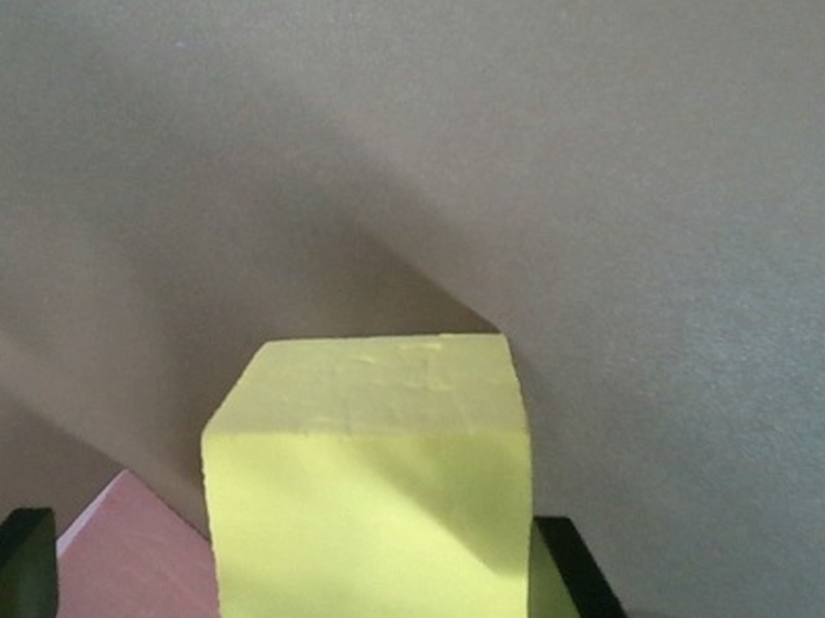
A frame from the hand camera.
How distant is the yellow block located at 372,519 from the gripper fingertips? About 2.2 centimetres.
